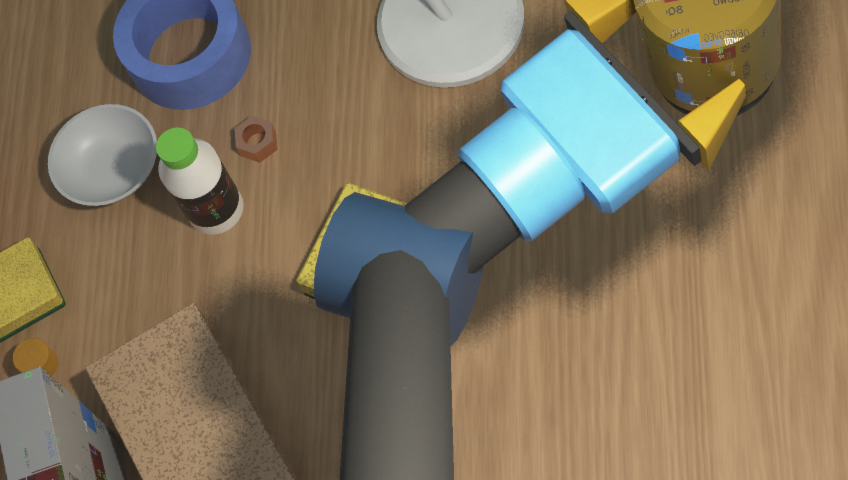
**What is the depth value of the bottle at pixel (198, 182)? A rough figure will do.**
1.2 m.

**Range to the nut at pixel (253, 129)? A rough figure will do.**
1.3 m.

**Distance from camera to the cylinder at pixel (34, 356) minus distance to point (374, 255): what is it? A rough figure will do.**
0.3 m.

**Tell me if the jar at pixel (710, 48) is nearer to the camera than 0.69 m. (yes/no)**
No.

**Give me the range from the camera to point (354, 337). A rough figure will do.**
0.9 m.

